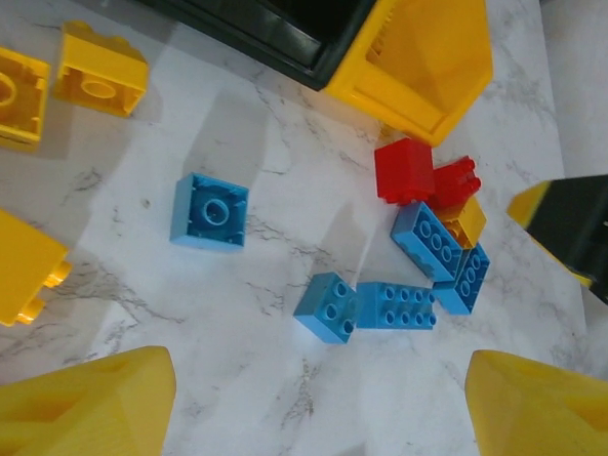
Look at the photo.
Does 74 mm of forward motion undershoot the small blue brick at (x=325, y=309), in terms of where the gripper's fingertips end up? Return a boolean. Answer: true
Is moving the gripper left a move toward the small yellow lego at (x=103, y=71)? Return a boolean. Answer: true
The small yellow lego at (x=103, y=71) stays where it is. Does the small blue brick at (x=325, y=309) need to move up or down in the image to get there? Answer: up
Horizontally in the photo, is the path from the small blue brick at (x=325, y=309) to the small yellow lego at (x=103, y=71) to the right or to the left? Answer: left
